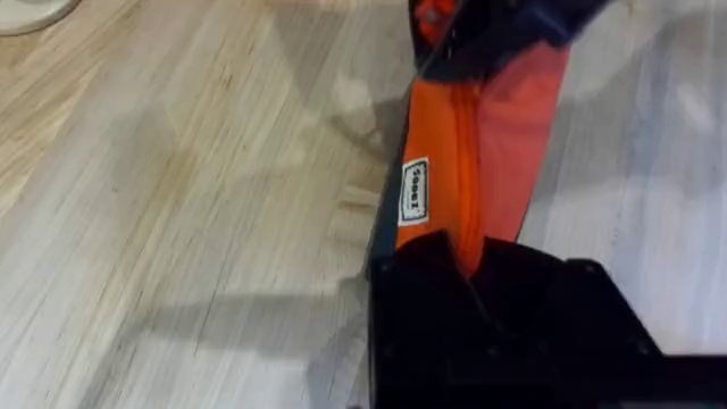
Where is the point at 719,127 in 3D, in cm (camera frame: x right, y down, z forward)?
(27.4, -6.2, 31.6)

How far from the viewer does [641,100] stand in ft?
1.03

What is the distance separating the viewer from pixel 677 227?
0.947ft

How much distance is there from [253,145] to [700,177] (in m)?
0.32

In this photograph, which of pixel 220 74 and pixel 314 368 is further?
pixel 220 74

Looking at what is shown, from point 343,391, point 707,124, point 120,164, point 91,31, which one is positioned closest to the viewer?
point 343,391

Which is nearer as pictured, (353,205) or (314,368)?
(314,368)

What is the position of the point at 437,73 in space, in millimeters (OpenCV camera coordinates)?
(38, -66, 203)

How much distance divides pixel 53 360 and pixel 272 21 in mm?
254

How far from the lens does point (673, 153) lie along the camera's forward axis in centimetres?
30.5

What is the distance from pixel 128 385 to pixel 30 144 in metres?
0.16

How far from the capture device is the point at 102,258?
9.58 inches

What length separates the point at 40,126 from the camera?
10.28 inches

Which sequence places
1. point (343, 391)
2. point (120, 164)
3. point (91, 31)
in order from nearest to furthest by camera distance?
point (343, 391) < point (120, 164) < point (91, 31)

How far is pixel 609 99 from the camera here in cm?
31.2

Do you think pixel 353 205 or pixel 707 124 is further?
pixel 707 124

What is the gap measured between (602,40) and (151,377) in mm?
395

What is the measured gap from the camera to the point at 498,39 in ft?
0.58

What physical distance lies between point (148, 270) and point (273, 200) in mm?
84

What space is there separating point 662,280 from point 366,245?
0.20m

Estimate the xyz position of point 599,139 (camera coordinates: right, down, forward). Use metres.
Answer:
(0.174, -0.051, 0.302)

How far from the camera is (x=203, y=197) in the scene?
0.852ft

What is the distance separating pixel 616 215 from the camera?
0.939 ft
